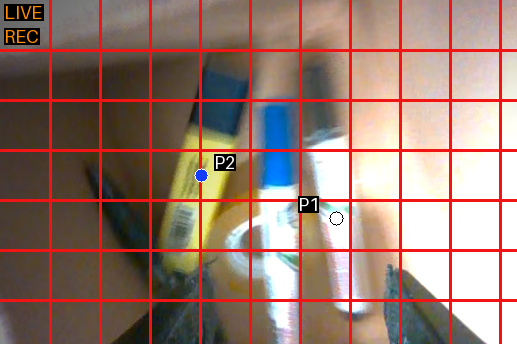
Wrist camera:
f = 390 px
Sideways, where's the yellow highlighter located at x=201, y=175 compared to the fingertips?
Left 5.2 cm.
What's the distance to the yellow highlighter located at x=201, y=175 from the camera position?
19.8 cm.
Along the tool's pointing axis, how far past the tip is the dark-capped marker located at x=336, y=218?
10.2 cm.
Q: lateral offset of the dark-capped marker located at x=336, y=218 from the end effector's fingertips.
Right 1.8 cm.
